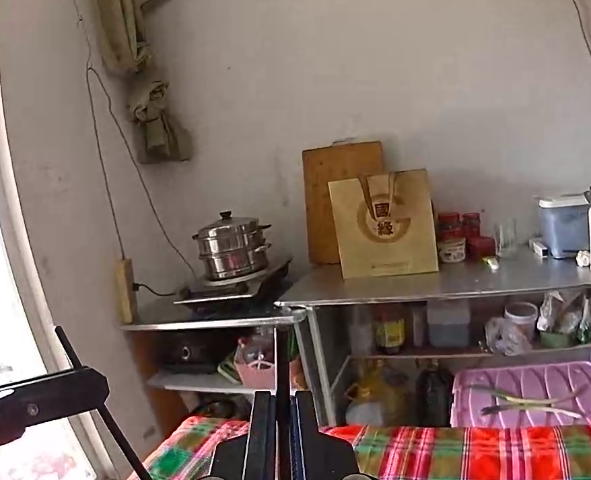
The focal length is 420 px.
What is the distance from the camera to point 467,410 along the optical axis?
1.110m

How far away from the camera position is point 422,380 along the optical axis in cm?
150.8

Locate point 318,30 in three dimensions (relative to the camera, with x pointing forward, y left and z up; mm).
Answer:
(1482, -94, 828)

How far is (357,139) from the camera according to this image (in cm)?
152.5

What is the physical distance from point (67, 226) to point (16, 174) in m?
0.269

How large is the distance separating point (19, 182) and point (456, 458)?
1389 millimetres

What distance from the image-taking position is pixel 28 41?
1.141 m

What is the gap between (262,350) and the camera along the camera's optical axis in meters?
1.327

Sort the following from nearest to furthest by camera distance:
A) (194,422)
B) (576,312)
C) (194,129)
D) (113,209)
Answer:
1. (194,422)
2. (576,312)
3. (113,209)
4. (194,129)

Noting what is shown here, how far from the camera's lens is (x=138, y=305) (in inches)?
60.41

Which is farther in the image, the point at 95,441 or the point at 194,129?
the point at 194,129

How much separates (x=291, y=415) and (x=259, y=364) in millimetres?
1243

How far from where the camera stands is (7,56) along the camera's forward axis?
1.070 metres

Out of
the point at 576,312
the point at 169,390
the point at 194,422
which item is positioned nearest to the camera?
the point at 194,422

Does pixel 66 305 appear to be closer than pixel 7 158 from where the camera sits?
No

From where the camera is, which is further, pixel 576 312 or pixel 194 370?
pixel 194 370

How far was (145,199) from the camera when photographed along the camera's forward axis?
163.1cm

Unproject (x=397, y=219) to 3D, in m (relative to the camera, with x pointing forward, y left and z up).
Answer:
(1.256, -0.314, 0.069)

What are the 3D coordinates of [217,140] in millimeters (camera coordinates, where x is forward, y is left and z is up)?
(1712, 324, 430)

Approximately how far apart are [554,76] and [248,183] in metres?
1.290

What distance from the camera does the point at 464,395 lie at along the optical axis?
119.8 centimetres

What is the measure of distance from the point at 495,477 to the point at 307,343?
0.862 m

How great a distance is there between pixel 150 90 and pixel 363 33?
0.884 metres
